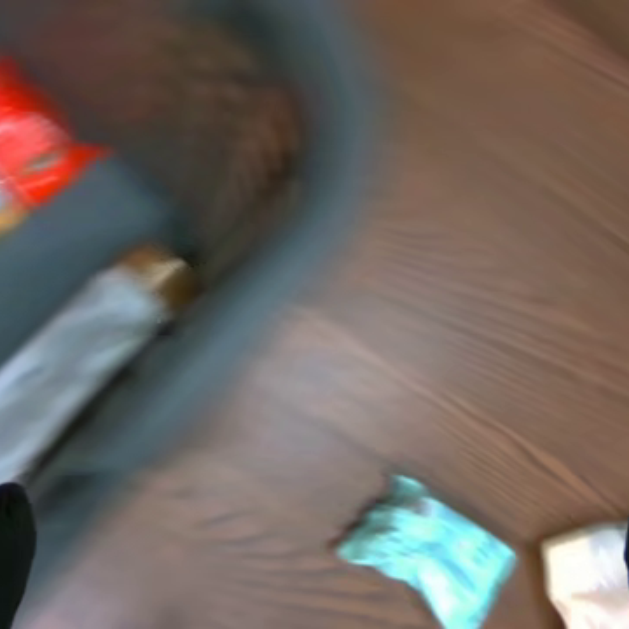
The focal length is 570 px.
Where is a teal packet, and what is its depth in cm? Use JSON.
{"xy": [414, 540], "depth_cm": 42.4}
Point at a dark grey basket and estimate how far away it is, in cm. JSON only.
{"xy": [212, 86], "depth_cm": 45.3}
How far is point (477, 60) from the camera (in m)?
0.512
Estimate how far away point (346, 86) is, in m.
0.479
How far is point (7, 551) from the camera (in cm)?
8.9
